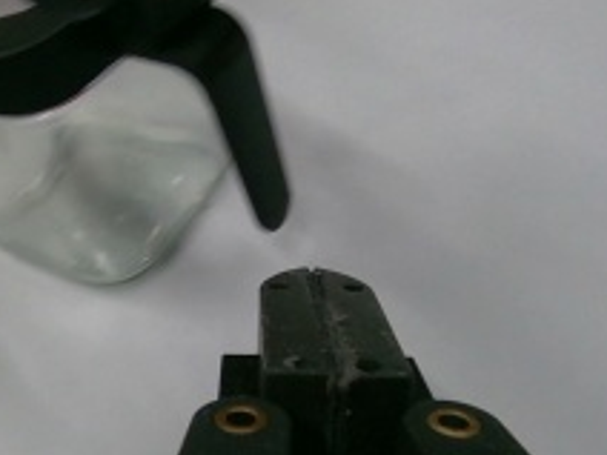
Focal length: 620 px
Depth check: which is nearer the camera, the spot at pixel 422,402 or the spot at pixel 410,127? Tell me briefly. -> The spot at pixel 422,402 is nearer the lens.
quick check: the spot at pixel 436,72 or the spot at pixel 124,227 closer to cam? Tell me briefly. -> It looks like the spot at pixel 124,227 is nearer.
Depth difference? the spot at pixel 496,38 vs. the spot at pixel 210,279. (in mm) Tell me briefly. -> About 66 mm further away.
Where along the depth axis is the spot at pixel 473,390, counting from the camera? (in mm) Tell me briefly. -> That's 155 mm.
